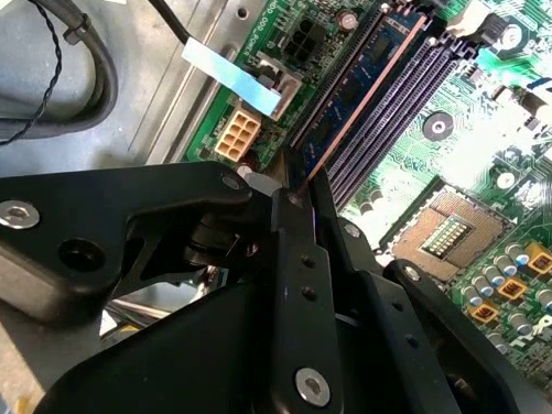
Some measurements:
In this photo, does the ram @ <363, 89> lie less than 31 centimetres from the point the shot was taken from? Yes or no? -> Yes
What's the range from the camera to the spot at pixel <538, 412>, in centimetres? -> 8.4 centimetres from the camera.
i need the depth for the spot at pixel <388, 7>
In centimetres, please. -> The depth is 13.9 centimetres.
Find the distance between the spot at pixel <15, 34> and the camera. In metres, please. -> 0.164 metres.
